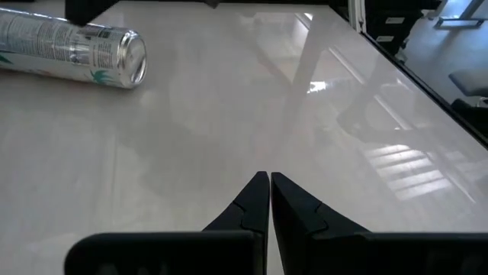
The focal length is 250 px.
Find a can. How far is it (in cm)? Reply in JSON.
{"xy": [69, 46], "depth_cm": 22.4}
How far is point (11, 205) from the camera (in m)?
0.170
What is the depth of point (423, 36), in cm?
241.4
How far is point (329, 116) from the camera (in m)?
0.279
